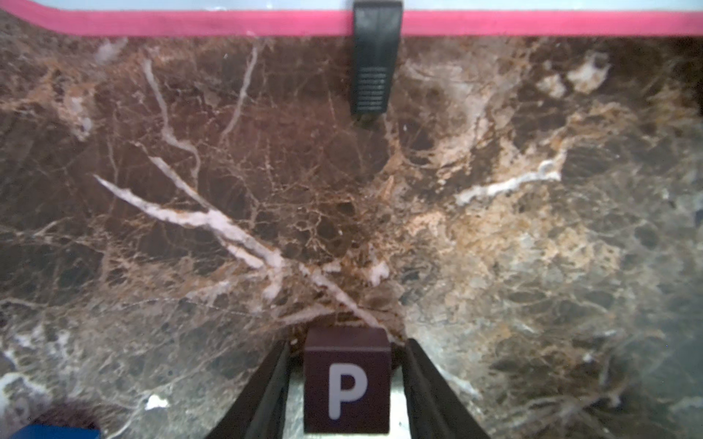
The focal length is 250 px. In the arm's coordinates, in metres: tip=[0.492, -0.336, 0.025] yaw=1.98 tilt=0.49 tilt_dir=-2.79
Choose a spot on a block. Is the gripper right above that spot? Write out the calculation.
Block: at (345, 354)
Where the gripper would land: (345, 352)
Offset right in the picture ≈ -0.001 m
Offset up in the picture ≈ 0.006 m
Picture right, in the arm's axes = (cos(yaw), sin(yaw)) = (cos(1.98), sin(1.98)) = (-0.398, 0.917)
Picture up, in the arm's axes = (-sin(yaw), cos(yaw)) = (-0.917, -0.398)
Move = offset right × picture right + offset up × picture up = -0.001 × (-0.398, 0.917) + 0.006 × (-0.917, -0.398) = (-0.005, -0.003) m
New position = tip + move = (0.492, -0.336) + (-0.005, -0.003) = (0.487, -0.339) m
Length of the move = √((-0.005)² + (-0.003)²) = 0.006 m
Lined up (within 0.02 m)? 0.006 < 0.02, so yes
